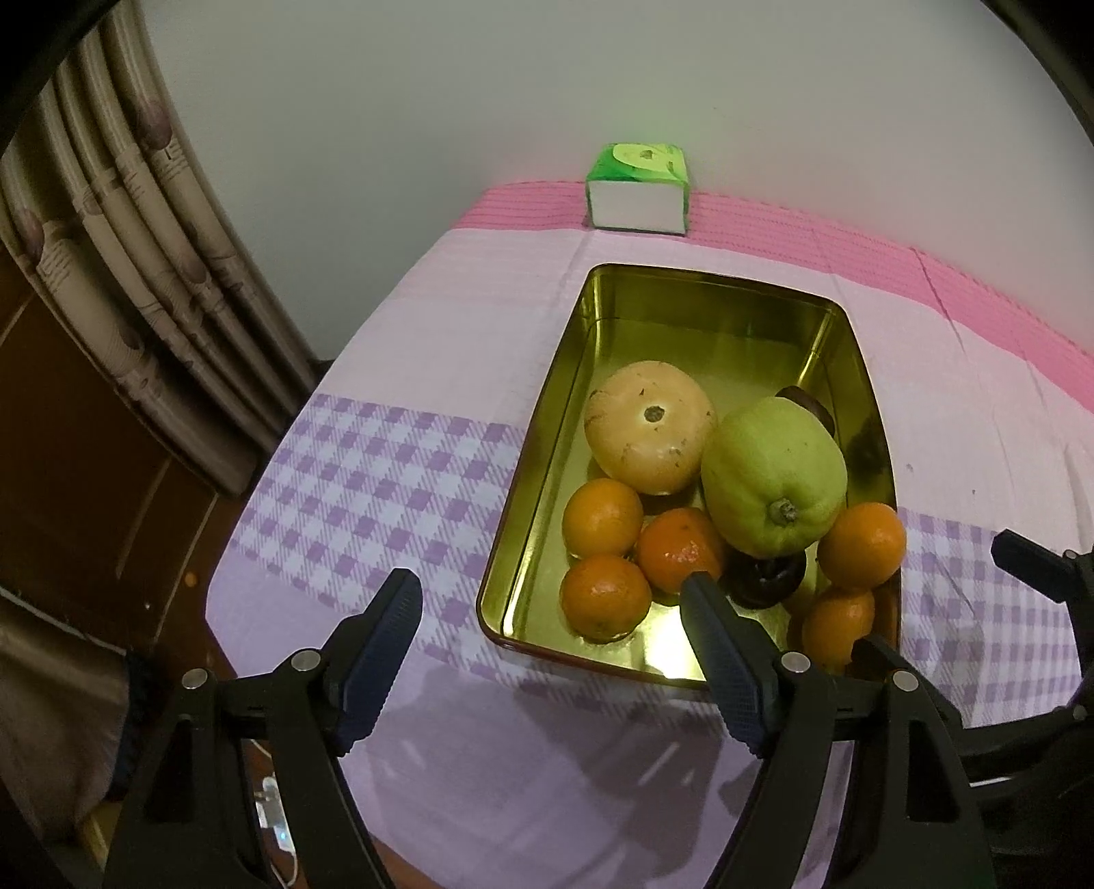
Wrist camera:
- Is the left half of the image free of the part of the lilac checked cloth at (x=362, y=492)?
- no
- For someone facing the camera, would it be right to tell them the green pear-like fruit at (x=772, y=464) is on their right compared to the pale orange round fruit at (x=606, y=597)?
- no
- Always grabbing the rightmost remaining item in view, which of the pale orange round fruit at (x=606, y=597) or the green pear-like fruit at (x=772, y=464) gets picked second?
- the pale orange round fruit
